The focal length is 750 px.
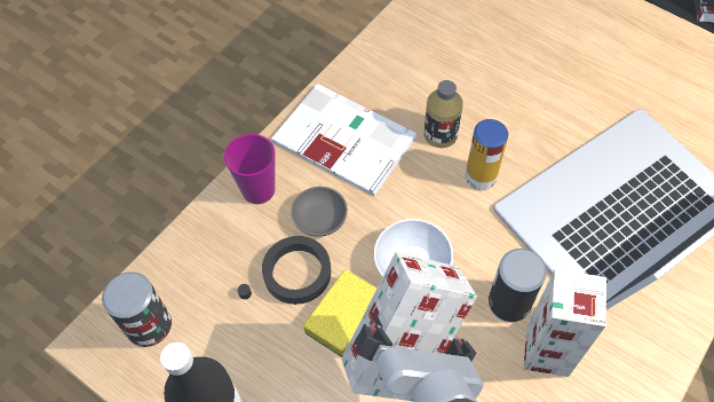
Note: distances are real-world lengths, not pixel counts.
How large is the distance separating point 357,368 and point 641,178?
2.010 ft

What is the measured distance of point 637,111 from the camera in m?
1.30

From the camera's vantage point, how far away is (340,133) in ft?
4.23

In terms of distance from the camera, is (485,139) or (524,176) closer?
(485,139)

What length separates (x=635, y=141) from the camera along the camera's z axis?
1.27 meters

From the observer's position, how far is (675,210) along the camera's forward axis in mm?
1200

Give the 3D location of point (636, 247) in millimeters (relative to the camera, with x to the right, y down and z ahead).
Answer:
(442, 74, 1168)

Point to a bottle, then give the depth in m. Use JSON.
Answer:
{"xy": [205, 401], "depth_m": 0.864}

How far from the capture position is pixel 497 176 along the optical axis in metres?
1.23

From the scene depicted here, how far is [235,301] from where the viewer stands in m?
1.15

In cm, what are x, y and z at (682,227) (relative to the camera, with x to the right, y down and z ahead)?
(52.4, 4.3, 118.5)

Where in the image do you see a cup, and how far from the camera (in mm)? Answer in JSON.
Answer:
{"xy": [252, 160], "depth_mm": 1224}

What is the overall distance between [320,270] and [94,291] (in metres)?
1.03

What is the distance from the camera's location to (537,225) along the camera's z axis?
1.19 meters

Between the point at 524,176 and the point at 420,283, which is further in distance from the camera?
the point at 524,176

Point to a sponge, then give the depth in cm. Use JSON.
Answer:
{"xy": [340, 312], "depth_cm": 110.3}

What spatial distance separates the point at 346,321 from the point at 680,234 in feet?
1.81

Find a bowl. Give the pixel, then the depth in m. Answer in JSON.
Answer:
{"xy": [319, 211], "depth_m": 1.221}

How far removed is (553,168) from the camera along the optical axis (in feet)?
4.08

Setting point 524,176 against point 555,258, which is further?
point 524,176

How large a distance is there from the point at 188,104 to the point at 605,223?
1436 mm
